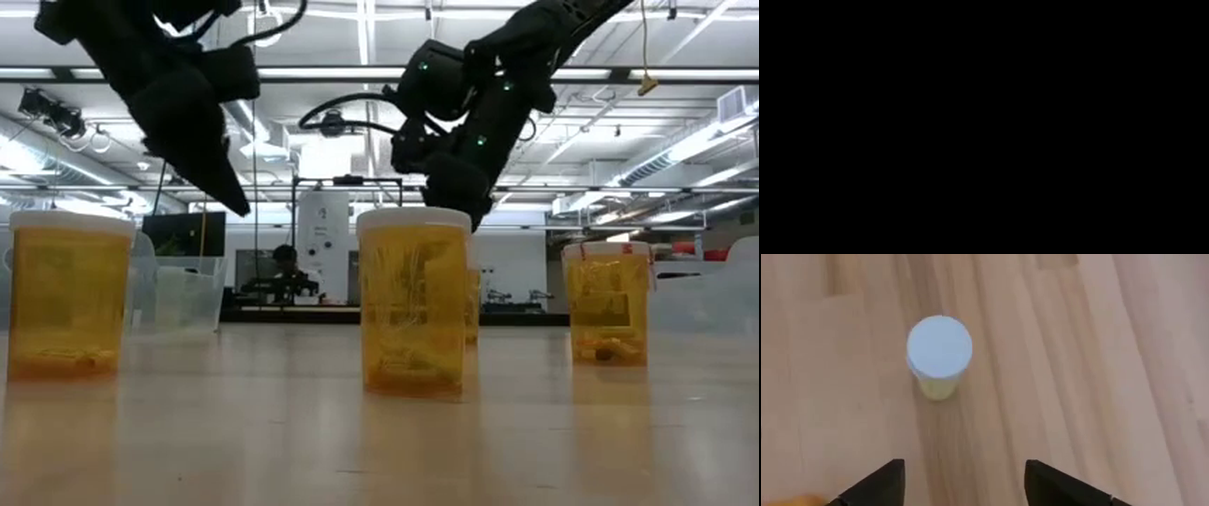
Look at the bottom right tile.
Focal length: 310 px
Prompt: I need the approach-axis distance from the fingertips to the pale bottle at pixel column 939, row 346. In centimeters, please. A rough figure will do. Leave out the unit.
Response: 3

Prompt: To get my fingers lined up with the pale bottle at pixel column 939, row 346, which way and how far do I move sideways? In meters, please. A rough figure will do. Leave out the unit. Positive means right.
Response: -0.01

